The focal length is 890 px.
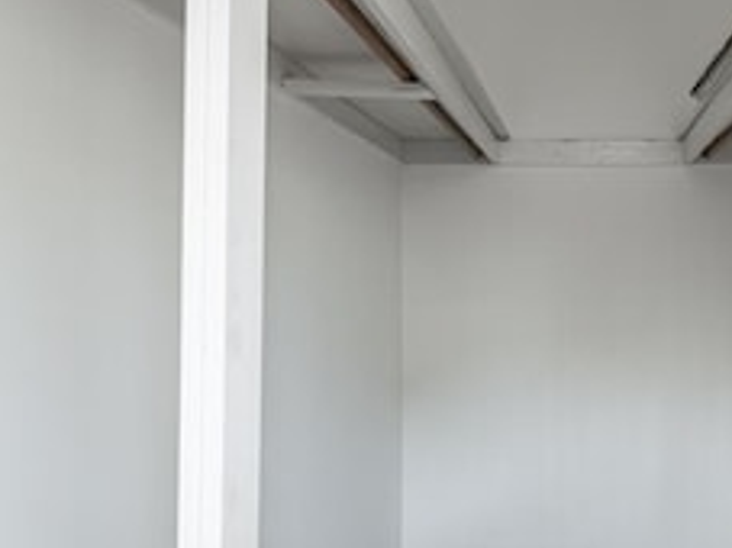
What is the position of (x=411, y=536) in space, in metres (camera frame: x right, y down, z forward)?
(0.21, 1.04, 3.55)

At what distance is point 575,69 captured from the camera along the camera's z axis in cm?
334

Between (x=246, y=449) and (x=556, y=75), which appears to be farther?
(x=556, y=75)

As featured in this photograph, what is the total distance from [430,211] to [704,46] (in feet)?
4.10

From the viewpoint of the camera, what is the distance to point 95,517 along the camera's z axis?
1.49 meters

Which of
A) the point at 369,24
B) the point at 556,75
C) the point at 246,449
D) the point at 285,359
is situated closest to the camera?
the point at 246,449

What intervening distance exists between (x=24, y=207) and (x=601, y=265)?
2.48 m

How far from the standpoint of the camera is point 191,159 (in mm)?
927

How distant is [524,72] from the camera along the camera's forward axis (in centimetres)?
339

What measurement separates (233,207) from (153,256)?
753 mm

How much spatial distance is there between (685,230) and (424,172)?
3.49ft

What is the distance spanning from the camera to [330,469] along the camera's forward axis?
2588mm

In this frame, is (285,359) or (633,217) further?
(633,217)

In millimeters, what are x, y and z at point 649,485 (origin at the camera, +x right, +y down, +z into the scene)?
(1131, 843, 3349)

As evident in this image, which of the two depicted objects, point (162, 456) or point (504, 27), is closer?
point (162, 456)

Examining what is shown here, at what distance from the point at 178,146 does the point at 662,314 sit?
7.25 feet

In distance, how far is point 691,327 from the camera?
10.9ft

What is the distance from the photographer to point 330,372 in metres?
2.59

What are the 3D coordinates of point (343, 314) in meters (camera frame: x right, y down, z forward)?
(-0.04, 0.12, 2.74)

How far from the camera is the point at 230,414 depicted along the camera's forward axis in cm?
92

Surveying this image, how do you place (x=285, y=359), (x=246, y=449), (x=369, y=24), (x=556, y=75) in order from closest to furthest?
(x=246, y=449), (x=369, y=24), (x=285, y=359), (x=556, y=75)

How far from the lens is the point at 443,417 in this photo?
3.55 meters

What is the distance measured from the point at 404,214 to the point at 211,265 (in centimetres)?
269
